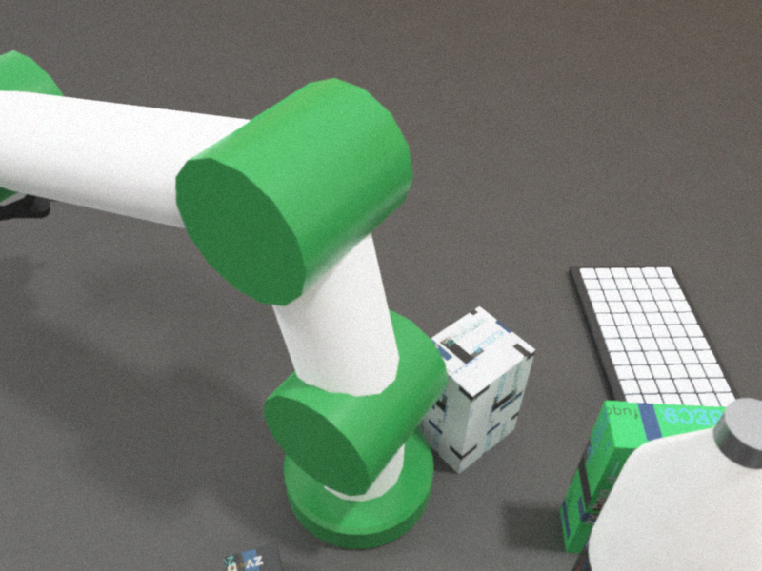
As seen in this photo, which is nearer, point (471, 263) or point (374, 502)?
point (374, 502)

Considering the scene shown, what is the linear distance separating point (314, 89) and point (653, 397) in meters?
0.480

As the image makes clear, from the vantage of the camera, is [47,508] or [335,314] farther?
[47,508]

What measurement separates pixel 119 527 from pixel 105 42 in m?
1.009

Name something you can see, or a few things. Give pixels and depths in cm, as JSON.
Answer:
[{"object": "box", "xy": [476, 388], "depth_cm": 56.6}]

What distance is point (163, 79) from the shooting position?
1193mm

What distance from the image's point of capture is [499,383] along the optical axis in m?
0.586

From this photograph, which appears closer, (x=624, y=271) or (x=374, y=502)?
(x=374, y=502)

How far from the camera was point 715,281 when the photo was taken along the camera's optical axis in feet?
2.773

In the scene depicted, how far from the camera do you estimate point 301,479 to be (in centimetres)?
60.4

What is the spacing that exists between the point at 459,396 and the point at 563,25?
105.7 cm

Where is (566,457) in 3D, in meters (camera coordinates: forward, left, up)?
(0.664, -0.181, -0.168)

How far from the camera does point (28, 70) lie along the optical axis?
1.835ft

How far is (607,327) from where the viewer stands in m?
0.764

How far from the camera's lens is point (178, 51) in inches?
49.97

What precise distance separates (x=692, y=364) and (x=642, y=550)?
1.371 ft

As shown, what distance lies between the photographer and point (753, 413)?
0.327 m

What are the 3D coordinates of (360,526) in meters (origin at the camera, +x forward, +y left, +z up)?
(0.573, 0.017, -0.203)
